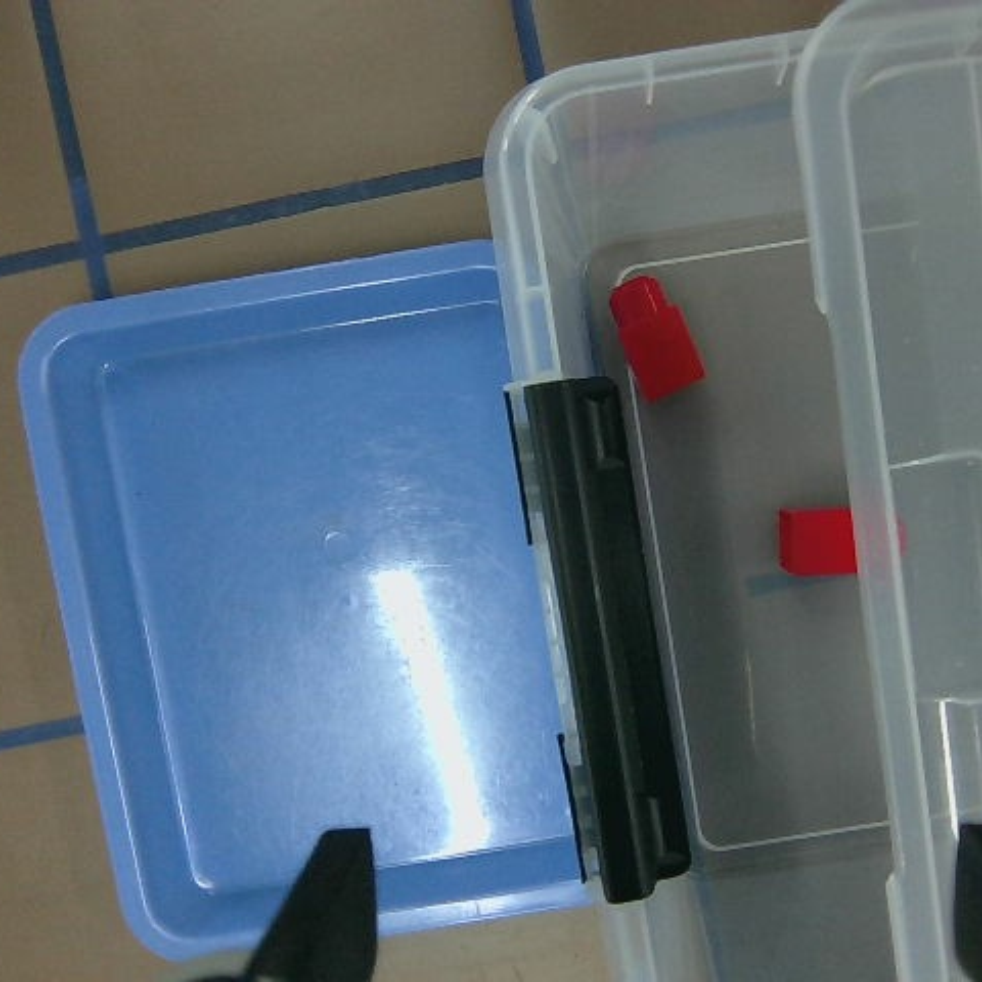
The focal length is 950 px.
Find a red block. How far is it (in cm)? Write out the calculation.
Position in the image: (657, 338)
Endpoints: (632, 279), (677, 393)
Apparent size = √((677 - 632)² + (393 - 279)²) = 123 px
Physical size ≈ 5.9 cm
Depth = focal length × physical size / apparent size = 950 × 5.9 / 123 = 45.6 cm
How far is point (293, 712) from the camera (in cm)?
49.4
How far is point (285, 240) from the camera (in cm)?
48.3
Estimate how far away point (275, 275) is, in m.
0.46
